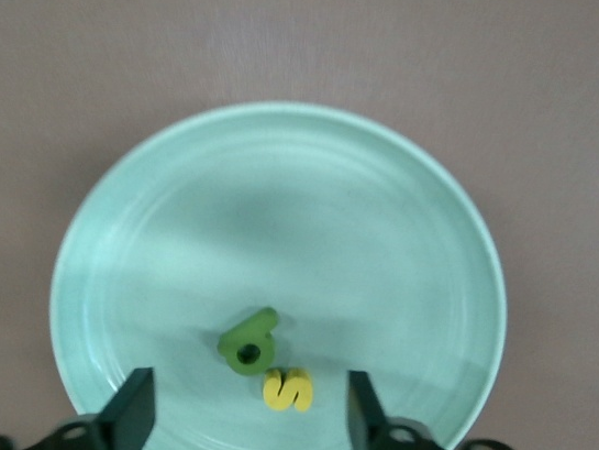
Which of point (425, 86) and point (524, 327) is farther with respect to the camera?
point (524, 327)

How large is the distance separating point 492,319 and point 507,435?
0.086 meters

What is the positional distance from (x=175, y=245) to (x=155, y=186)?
0.031m

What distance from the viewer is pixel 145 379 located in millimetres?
139

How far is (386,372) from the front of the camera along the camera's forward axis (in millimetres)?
213

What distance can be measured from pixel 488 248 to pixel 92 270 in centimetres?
17.0

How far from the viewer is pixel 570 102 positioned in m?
0.194

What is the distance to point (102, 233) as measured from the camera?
0.179 metres

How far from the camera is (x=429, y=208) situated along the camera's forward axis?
0.187 m

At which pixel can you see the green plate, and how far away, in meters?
(367, 221), 0.197 meters

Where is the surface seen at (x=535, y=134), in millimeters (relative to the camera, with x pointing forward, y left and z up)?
(196, -107, 41)

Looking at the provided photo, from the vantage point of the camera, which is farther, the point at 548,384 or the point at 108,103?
the point at 548,384

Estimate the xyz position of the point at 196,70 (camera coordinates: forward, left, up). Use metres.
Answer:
(0.185, 0.045, 0.067)

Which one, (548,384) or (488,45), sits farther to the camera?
(548,384)

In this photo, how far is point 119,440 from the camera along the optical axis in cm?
11.5

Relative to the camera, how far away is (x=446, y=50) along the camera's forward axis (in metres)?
0.187

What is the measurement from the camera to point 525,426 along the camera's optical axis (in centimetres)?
22.7

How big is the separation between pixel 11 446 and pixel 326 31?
0.181 metres
